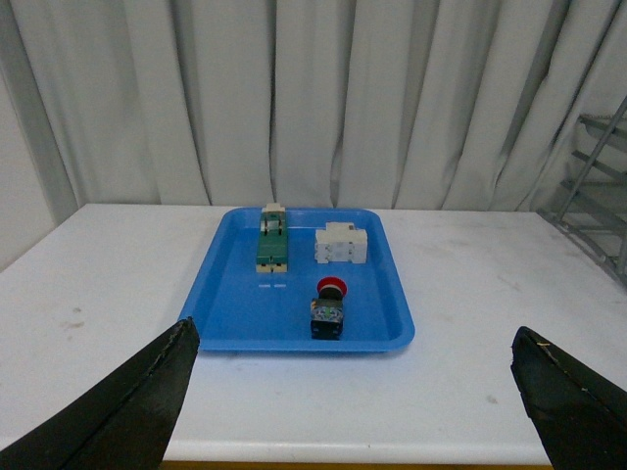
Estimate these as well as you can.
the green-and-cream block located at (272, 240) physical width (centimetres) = 4
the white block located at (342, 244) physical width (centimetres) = 7
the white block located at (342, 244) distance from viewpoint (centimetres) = 57
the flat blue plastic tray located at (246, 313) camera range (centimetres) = 49
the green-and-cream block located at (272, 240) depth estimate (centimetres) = 58
